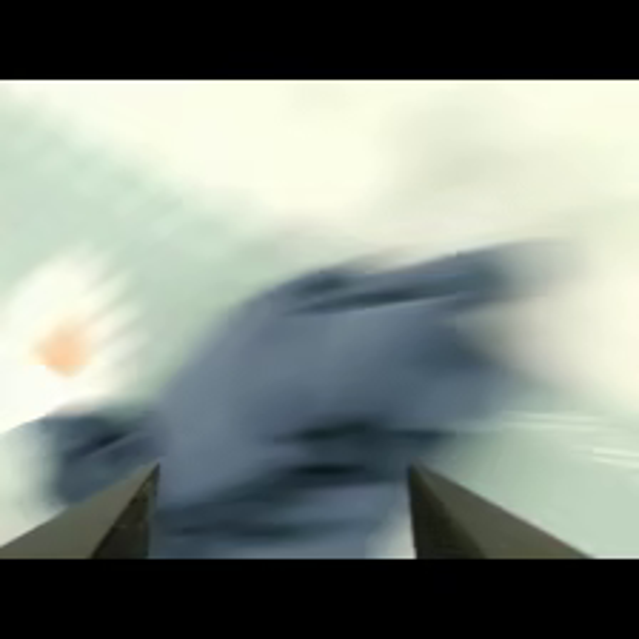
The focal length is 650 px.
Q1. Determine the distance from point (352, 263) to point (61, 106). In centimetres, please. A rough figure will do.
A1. 22

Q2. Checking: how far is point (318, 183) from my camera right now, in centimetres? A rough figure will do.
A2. 34

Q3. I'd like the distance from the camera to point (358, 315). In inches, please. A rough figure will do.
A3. 13

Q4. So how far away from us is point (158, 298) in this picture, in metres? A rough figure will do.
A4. 0.40

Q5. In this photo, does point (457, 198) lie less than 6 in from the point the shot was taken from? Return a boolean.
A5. False

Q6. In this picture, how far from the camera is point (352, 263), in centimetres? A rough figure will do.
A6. 34

